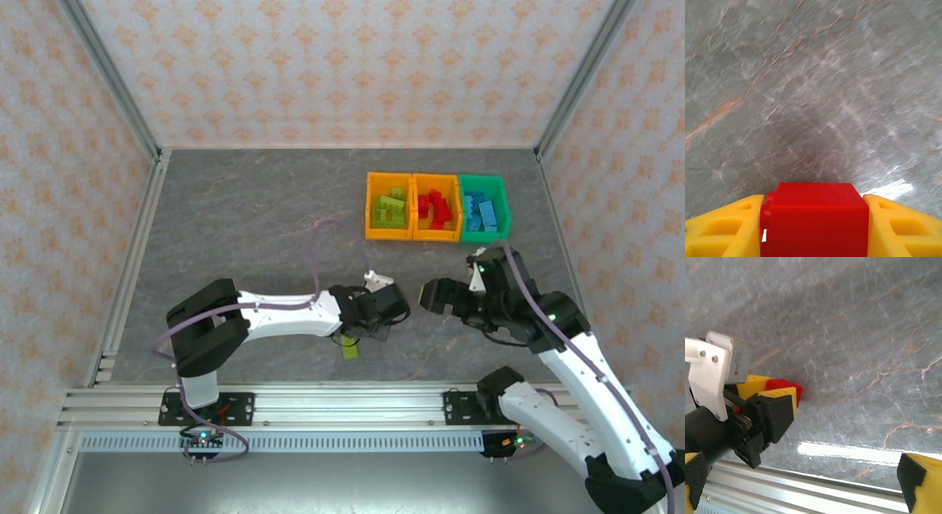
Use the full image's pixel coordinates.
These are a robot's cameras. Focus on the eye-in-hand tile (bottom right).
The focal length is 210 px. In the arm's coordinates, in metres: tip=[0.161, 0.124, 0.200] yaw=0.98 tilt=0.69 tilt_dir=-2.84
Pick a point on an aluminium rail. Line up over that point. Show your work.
Aluminium rail: at (803, 485)
Where the gripper would land: (885, 407)
Gap right in the image ≈ -0.116 m
Gap up in the image ≈ -0.128 m
Image right, in the arm's axes = (cos(yaw), sin(yaw)) = (cos(0.98), sin(0.98)) = (0.557, 0.830)
Image up, in the arm's axes = (-sin(yaw), cos(yaw)) = (-0.830, 0.557)
Move = gap right · image right + gap up · image up = -0.116 · (0.557, 0.830) + (-0.128) · (-0.830, 0.557) = (0.042, -0.168) m
Target = tip + move = (0.161, 0.124) + (0.042, -0.168) = (0.203, -0.044) m
Length of the move = √(0.042² + (-0.168)²) = 0.173 m
Lined up to begin with (within 0.02 m)? 0.173 ≥ 0.02, so no
